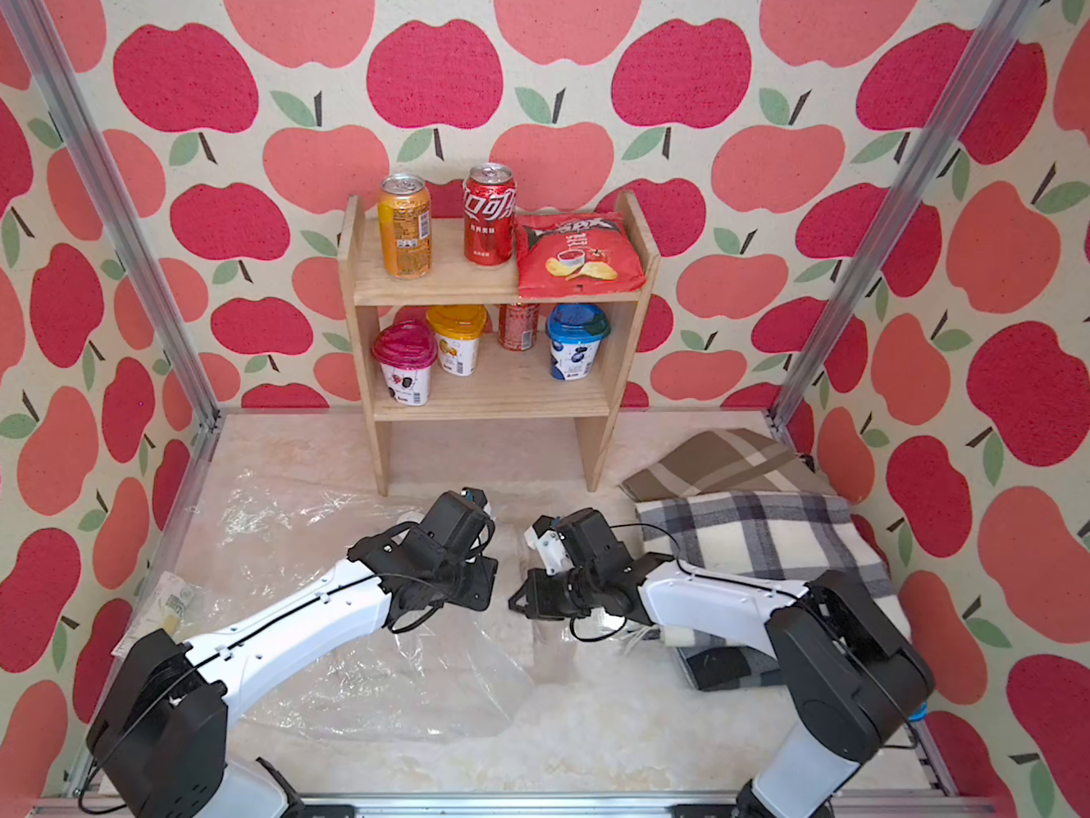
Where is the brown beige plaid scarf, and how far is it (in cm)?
(727, 457), 110.0 cm
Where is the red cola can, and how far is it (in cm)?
(489, 194), 73.1 cm
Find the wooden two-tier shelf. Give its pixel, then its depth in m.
(508, 389), 0.982 m
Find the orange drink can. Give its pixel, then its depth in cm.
(404, 199), 71.9 cm
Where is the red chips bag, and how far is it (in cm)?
(557, 255), 76.4 cm
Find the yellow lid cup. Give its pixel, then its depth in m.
(458, 330), 0.924 m
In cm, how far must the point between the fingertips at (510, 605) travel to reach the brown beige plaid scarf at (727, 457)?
50.7
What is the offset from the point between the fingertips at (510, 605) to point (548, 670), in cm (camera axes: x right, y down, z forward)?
5.6, 9.5, -1.3
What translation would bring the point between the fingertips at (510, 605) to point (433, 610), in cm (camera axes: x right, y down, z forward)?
-10.9, -3.6, -18.1
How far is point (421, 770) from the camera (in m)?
0.808
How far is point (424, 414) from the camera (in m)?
0.938
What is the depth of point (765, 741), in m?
0.828
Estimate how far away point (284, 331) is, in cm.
113.2
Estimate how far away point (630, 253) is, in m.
0.756
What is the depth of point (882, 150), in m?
0.878
